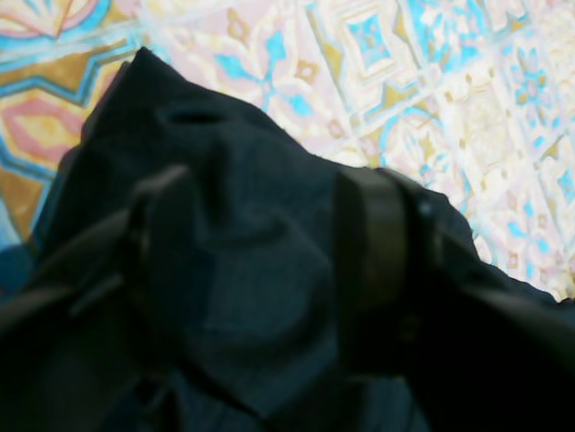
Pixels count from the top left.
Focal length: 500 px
the spot at pixel [126, 118] depth from viewpoint:
17.1 cm
the spot at pixel [287, 241] distance to camera:
18.4 cm
the spot at pixel [474, 84] distance from lens:
36.2 cm
camera depth of the spot at pixel [206, 298]:
16.6 cm
the spot at pixel [216, 220] depth value:
17.2 cm
the spot at pixel [134, 176] z-depth:
16.7 cm
the spot at pixel [150, 398] distance to camera:
16.6 cm
estimated 3D distance, the spot at pixel [150, 398] to the spot at pixel [206, 298]:
4.0 cm
